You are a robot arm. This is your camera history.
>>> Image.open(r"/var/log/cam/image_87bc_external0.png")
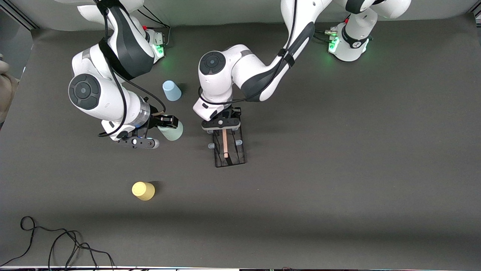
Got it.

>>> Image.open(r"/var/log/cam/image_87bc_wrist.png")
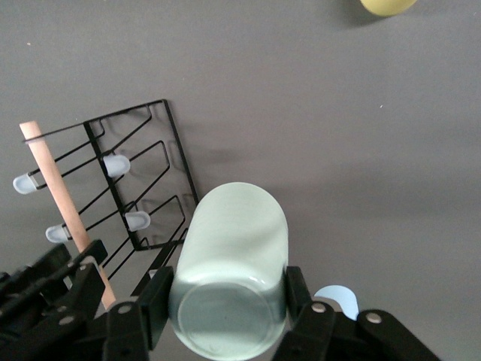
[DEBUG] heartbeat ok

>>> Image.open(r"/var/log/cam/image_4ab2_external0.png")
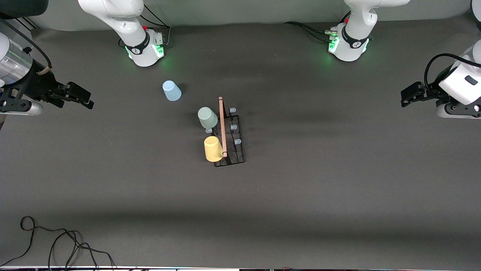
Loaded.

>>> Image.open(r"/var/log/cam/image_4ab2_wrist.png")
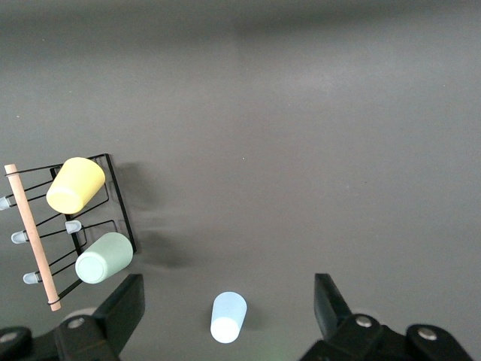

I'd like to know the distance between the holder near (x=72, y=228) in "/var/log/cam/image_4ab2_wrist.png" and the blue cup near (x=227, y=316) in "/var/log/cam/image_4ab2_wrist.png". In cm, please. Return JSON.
{"result_cm": 33.0}
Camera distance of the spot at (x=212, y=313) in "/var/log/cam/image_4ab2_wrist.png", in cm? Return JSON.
{"result_cm": 61.5}
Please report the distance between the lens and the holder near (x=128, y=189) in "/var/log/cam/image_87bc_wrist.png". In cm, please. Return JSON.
{"result_cm": 46.2}
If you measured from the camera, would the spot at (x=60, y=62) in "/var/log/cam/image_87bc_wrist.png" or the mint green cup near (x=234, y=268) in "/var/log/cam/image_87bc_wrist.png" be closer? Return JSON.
{"result": "mint green cup near (x=234, y=268) in \"/var/log/cam/image_87bc_wrist.png\""}
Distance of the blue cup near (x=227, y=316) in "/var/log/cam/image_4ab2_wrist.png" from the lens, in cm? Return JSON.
{"result_cm": 57.4}
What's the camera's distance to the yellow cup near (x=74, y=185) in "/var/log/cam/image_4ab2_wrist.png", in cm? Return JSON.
{"result_cm": 48.6}
